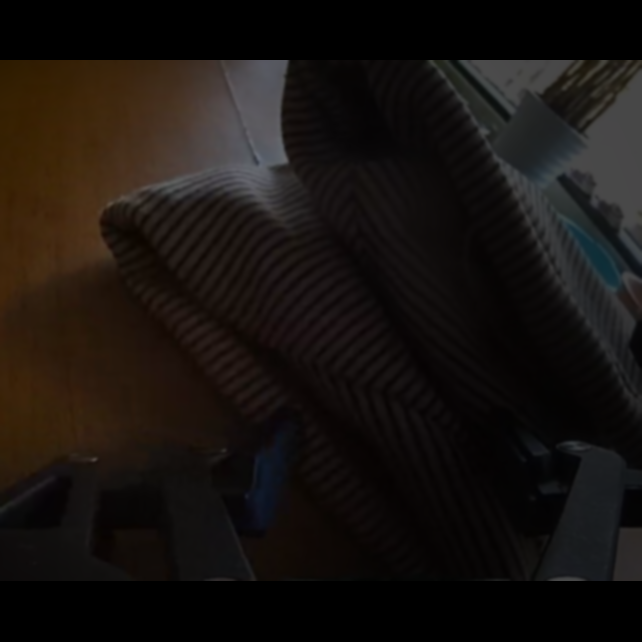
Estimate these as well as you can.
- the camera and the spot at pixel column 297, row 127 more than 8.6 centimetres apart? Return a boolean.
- true
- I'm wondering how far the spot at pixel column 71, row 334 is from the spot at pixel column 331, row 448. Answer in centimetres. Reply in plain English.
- Approximately 7.8 centimetres.
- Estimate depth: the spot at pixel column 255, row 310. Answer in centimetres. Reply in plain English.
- 15.1 centimetres, roughly.
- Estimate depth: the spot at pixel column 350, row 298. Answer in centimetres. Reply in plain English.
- It's about 14.7 centimetres away.
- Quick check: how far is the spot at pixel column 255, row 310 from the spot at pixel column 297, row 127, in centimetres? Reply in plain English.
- Best guess: 5.0 centimetres.
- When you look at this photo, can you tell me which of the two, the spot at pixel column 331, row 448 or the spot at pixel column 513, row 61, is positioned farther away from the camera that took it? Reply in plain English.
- The spot at pixel column 513, row 61 lies farther out.
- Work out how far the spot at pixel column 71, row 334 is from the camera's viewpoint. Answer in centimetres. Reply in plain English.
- 15.5 centimetres or so.
